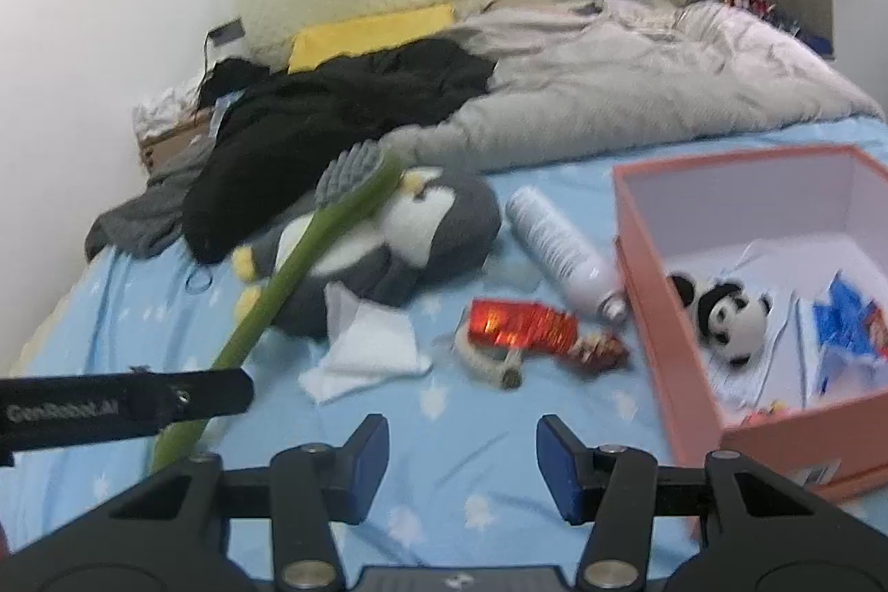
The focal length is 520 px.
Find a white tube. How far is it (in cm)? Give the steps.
Pixel: (586, 279)
Opposite edges: (549, 275), (586, 238)
Apparent size = √((586 - 549)² + (275 - 238)²) = 52 px
True size ≈ 5.3 cm
Depth = focal length · true size / apparent size = 520 · 5.3 / 52 = 53.0 cm
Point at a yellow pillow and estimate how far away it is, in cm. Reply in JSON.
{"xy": [316, 45], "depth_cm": 172.2}
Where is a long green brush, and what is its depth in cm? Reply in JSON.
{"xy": [355, 186], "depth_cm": 53.9}
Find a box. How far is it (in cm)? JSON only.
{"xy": [825, 211], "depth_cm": 49.5}
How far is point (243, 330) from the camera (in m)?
0.489
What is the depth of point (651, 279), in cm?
38.3
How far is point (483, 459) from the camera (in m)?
0.400
